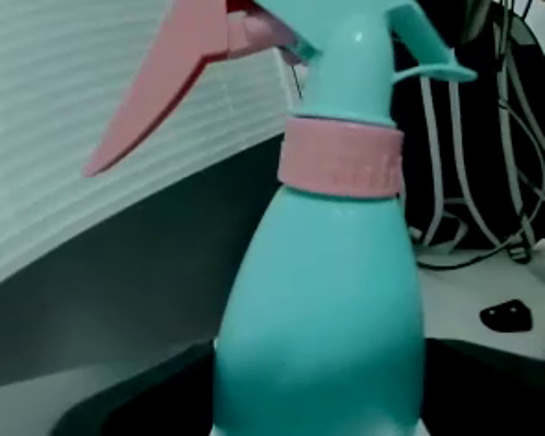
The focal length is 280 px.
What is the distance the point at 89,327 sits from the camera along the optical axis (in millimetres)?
307

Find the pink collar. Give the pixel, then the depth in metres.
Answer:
[344,159], 0.055 metres

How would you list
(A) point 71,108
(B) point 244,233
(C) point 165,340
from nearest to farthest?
(A) point 71,108
(C) point 165,340
(B) point 244,233

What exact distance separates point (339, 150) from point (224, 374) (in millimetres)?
64

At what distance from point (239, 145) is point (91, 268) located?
1.009 feet

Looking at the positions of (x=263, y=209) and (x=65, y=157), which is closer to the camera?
(x=65, y=157)

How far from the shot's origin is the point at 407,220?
44.9 centimetres

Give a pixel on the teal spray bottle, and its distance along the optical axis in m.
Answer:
[320, 344], 0.058 m

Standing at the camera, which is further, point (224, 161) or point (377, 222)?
point (224, 161)

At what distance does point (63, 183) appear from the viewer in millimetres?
319

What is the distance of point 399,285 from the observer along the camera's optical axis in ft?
0.193

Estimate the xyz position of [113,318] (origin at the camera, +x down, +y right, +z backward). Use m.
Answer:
(0.127, -0.203, -0.328)

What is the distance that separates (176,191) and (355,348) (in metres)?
0.355

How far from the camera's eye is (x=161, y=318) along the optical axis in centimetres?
37.3

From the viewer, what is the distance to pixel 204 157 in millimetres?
451

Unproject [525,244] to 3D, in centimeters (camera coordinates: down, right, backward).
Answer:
(4.5, 38.1, -31.9)

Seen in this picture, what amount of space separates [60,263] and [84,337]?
0.311ft

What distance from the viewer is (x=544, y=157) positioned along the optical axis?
0.861 feet

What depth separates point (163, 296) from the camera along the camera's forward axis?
14.70 inches
